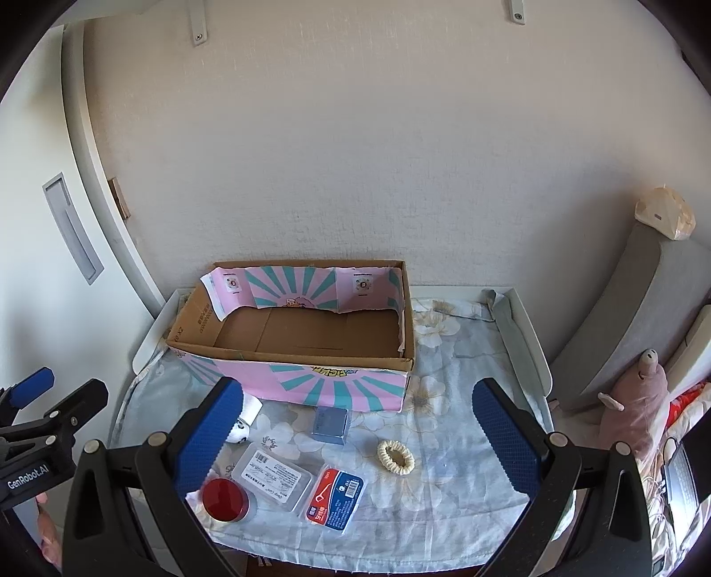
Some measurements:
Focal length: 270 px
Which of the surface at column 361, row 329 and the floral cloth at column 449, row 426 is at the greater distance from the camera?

the surface at column 361, row 329

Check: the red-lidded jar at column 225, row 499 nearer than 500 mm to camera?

yep

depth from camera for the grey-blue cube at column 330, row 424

281 mm

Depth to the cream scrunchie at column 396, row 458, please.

268 mm

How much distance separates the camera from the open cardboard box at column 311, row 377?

274 mm

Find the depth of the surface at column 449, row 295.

437 mm

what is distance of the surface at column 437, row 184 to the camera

319 mm

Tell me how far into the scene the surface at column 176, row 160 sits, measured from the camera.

261 mm

